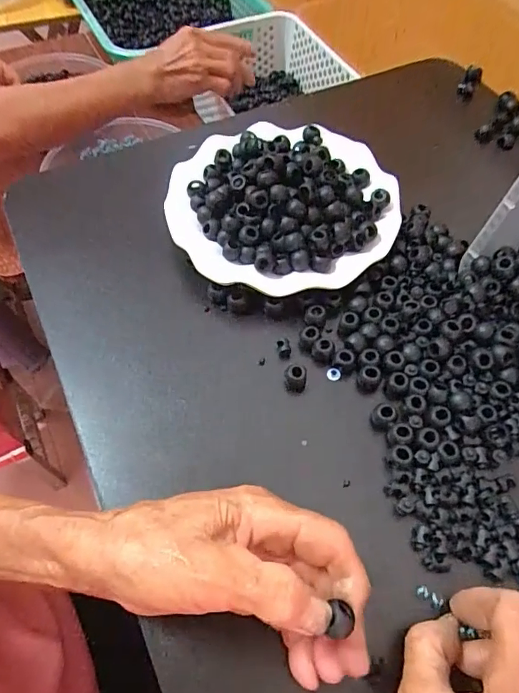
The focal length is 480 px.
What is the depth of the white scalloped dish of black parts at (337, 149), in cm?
37.6
